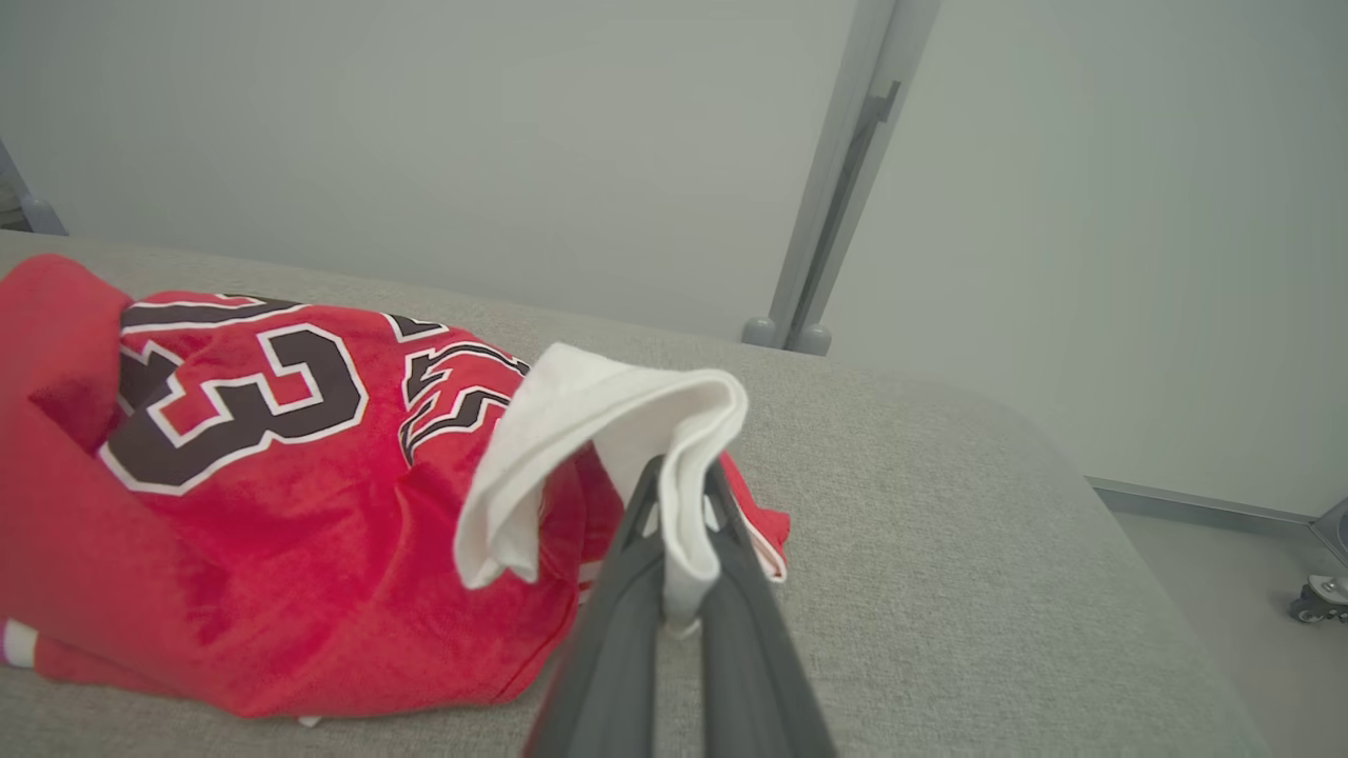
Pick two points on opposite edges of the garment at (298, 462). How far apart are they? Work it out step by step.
Actual size ≈ 13.4 cm
Edges: (255, 716), (326, 307)
Size in pixels = √((326 − 255)² + (716 − 307)²) = 415 px
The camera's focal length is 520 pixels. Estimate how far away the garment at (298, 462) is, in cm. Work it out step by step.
Distance from the camera = focal length × actual size ÷ size in pixels = 520 × 13.4 ÷ 415 = 16.8 cm
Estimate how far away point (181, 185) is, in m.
0.574
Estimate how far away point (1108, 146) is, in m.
0.490
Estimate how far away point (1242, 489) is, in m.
0.734
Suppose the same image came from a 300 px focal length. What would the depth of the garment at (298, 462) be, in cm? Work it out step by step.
Distance from the camera = focal length × actual size ÷ size in pixels = 300 × 13.4 ÷ 415 = 9.7 cm
